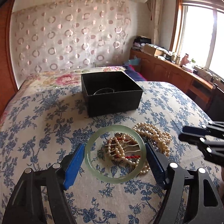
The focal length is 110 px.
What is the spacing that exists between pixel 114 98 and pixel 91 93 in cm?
12.1

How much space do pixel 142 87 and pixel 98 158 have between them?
0.30 metres

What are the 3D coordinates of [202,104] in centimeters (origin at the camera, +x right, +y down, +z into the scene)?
(123.0, -12.2, 104.9)

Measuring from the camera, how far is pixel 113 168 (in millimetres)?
150

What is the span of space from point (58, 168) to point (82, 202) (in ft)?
0.30

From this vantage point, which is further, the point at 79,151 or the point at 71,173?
the point at 79,151

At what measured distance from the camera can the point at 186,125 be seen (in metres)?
0.18

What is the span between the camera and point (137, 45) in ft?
6.09

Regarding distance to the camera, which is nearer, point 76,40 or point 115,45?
point 76,40

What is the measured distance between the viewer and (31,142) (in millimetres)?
163

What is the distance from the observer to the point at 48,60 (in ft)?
5.11

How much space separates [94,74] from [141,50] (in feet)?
6.43

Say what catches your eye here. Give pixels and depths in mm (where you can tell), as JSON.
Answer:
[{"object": "open black box", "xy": [112, 93], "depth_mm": 210}, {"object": "pale green jade bangle", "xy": [92, 146]}]

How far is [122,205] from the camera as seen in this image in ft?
0.34

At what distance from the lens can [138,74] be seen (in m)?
1.29

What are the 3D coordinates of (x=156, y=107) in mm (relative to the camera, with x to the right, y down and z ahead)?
(129, -15, 288)

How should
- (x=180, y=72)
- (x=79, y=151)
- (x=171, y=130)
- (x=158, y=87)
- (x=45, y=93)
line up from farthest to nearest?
(x=180, y=72) → (x=158, y=87) → (x=45, y=93) → (x=171, y=130) → (x=79, y=151)

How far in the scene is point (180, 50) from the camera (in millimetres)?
1437
